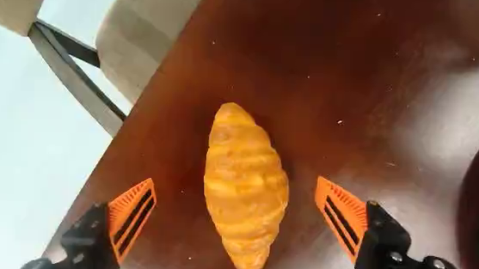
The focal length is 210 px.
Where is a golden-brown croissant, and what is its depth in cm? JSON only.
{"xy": [245, 176], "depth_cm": 14.7}
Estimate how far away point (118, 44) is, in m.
0.444
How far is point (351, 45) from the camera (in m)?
0.178
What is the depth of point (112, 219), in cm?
12.5
